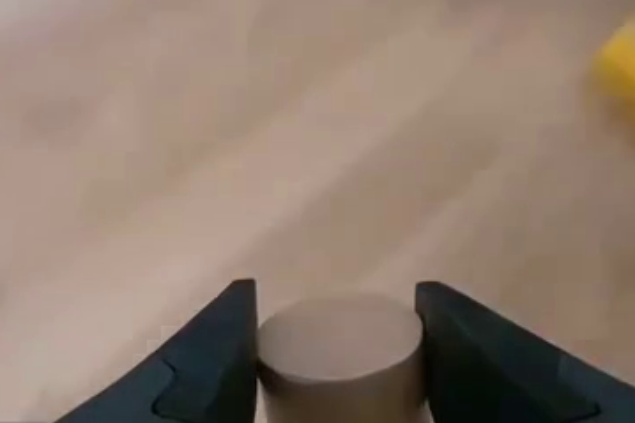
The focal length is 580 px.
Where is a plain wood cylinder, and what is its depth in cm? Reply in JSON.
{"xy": [340, 392], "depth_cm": 8.8}
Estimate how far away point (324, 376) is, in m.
0.089
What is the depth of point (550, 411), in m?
0.060
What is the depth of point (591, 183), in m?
0.305
